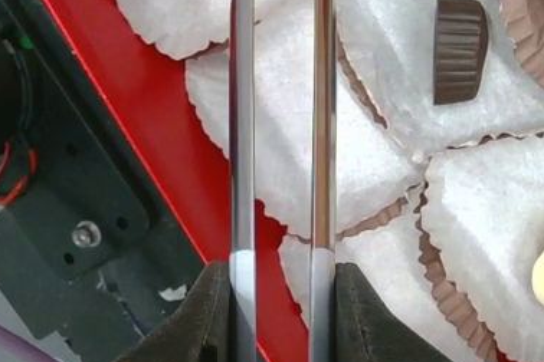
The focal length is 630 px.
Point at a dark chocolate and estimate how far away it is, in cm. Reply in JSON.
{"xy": [461, 29], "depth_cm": 19.7}
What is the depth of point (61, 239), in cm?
30.2
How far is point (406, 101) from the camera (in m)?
0.220
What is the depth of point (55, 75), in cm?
27.2
